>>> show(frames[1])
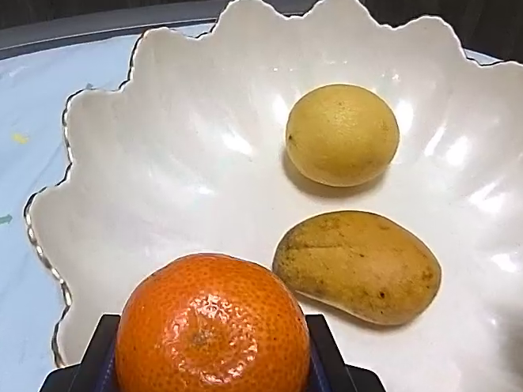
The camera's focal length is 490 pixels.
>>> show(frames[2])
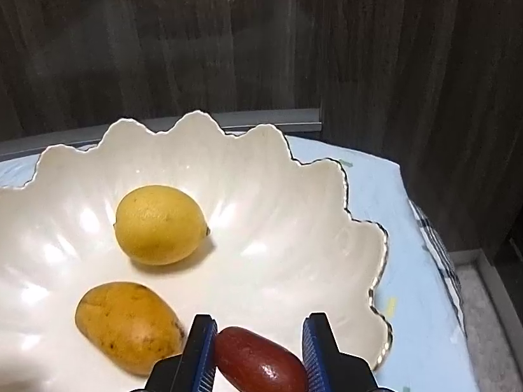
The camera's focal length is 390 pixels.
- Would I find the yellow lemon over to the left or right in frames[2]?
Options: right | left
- left
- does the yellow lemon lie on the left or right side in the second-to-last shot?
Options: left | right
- right
